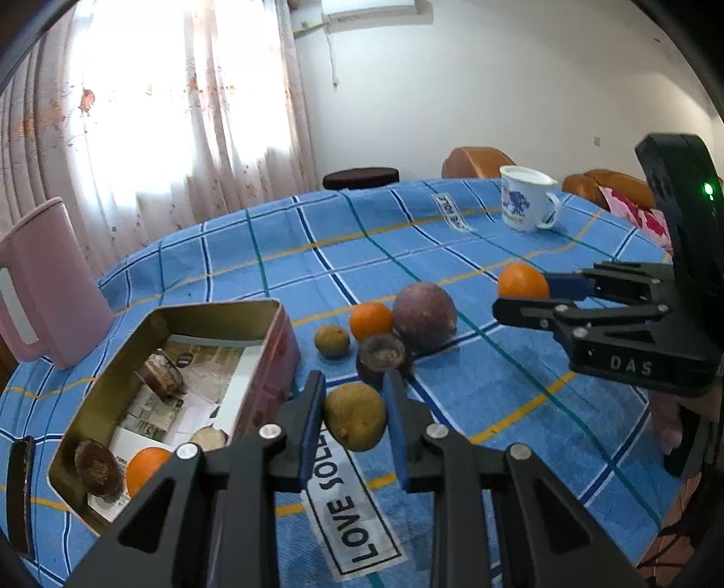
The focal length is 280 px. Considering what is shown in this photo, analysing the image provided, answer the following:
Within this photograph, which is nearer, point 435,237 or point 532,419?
point 532,419

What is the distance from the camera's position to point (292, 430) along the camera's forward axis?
7.9 cm

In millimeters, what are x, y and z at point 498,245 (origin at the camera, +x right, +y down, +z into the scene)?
(204, -90, 344)

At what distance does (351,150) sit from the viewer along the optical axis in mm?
2214

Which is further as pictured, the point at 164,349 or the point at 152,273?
the point at 152,273

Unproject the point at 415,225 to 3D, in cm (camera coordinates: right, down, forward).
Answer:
(9.4, -12.8, 40.5)

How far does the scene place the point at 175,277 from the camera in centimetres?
34.2

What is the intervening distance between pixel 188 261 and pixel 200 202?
3.525ft

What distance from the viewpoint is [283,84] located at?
1.605m

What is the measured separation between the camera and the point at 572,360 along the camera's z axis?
0.090 meters

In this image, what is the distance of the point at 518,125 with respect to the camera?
1.768 metres

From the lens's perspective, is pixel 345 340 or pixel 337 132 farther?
pixel 337 132

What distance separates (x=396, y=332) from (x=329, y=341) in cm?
4.9

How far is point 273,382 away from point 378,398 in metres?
0.085

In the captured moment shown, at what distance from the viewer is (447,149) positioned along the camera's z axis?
6.728 feet

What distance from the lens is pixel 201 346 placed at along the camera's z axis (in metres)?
0.232

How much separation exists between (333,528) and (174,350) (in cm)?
21.4

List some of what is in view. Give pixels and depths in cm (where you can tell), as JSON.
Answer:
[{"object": "pink tin", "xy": [190, 385], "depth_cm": 19.6}, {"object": "wall air conditioner", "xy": [375, 11]}, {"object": "dark round stool", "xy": [360, 177], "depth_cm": 190.8}]
